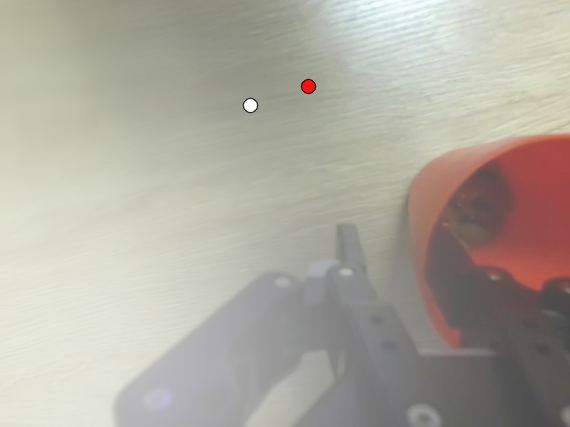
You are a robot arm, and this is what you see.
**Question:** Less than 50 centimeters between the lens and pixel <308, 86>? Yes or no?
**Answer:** Yes.

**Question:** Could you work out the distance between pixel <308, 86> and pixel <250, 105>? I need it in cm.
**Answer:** ~3.6 centimeters.

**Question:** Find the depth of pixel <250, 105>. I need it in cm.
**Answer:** ~26.5 centimeters.

